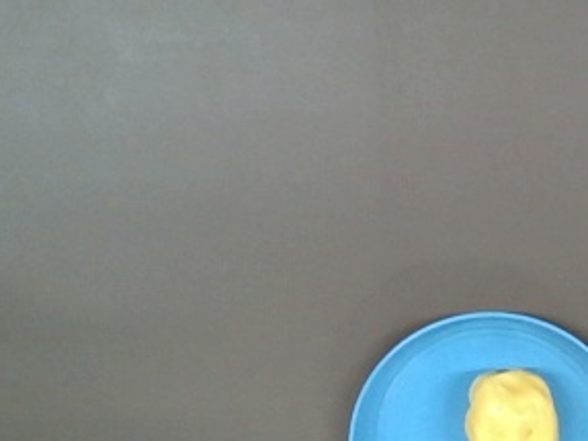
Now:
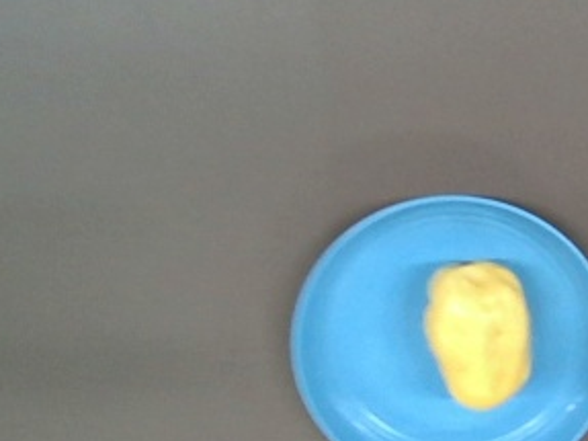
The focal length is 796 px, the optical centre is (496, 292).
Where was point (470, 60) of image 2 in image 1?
[507, 199]
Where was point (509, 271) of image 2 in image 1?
[539, 378]
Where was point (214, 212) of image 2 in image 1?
[286, 325]
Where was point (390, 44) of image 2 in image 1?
[440, 186]
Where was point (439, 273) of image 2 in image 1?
[478, 380]
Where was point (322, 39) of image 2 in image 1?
[383, 183]
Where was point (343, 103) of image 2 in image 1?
[399, 235]
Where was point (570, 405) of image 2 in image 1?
out of view
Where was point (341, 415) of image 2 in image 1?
out of view
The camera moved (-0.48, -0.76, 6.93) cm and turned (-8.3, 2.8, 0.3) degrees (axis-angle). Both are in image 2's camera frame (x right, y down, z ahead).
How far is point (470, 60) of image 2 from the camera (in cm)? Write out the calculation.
Same point in image 1: (507, 199)
Lens distortion: small
Without the rotation = (507, 199) rotated by (8.3, -2.8, -0.3) degrees = (467, 79)
Disparity in y = 79 − 60 = 19 px
Pixels from centre = 79 − 292 = -213 px
Depth = (focal length × move down − pixels from centre × move ahead) ÷ disparity = (796 × (-0.76) − (-213) × 6.93) ÷ 19 = (-604.96 − (-1476.09)) ÷ 19 = 871.13 ÷ 19 = 45.8 cm
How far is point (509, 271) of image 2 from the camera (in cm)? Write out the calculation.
Same point in image 1: (539, 378)
Lens distortion: small
Without the rotation = (539, 378) rotated by (8.3, -2.8, -0.3) degrees = (500, 262)
Disparity in x = 500 − 509 = -9 px, too small to triangulate
Estimated depth ≈ 46.8 cm
